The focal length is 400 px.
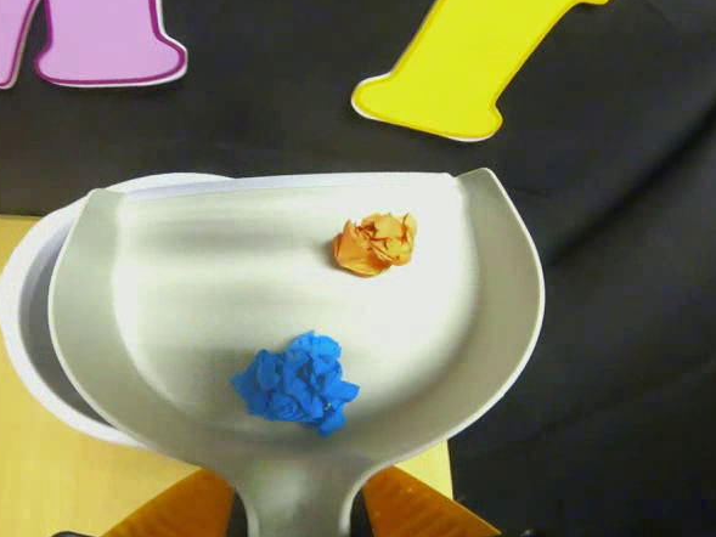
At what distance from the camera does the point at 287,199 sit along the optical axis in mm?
173

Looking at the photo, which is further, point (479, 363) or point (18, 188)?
point (18, 188)

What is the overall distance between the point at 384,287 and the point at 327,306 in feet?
0.09

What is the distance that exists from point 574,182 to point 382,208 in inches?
15.96

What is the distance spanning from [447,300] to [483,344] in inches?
1.11

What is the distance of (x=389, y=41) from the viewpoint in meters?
0.28

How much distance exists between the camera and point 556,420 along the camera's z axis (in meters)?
0.64

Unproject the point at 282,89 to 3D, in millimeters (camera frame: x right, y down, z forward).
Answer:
(-62, -187, 317)

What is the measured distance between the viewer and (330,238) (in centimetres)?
17.5

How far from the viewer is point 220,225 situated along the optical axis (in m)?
0.17

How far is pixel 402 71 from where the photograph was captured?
304mm

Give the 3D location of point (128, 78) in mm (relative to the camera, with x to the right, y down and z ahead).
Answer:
(-201, -205, 272)

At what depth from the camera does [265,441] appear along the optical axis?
5.25 inches

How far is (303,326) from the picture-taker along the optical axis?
0.530 ft

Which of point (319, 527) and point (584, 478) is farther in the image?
point (584, 478)

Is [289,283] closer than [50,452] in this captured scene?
Yes

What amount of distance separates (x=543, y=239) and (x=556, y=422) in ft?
1.30

